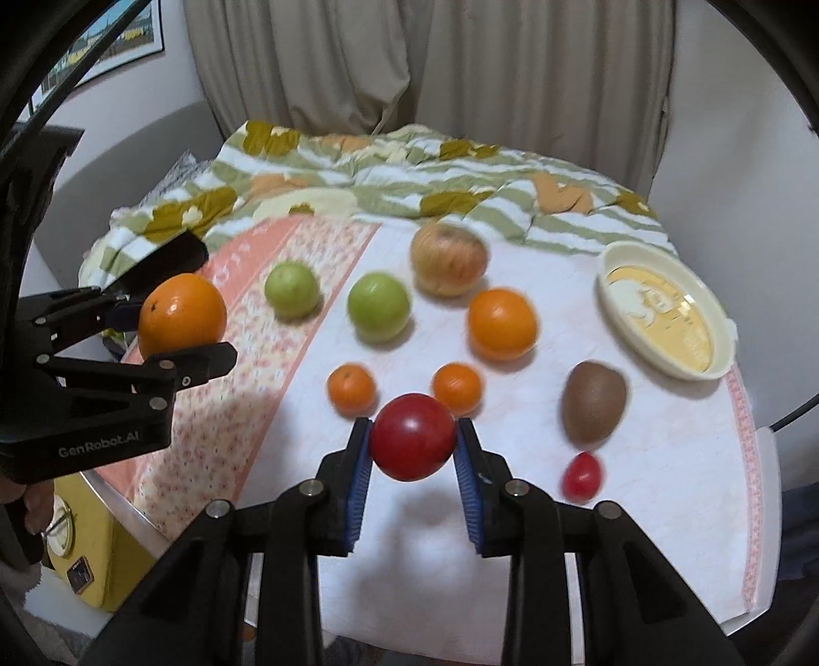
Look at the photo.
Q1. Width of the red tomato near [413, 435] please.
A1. 29 millimeters.

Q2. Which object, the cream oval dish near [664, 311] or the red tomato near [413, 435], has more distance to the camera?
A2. The cream oval dish.

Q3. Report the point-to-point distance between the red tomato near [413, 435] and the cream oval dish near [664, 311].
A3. 350 millimeters.

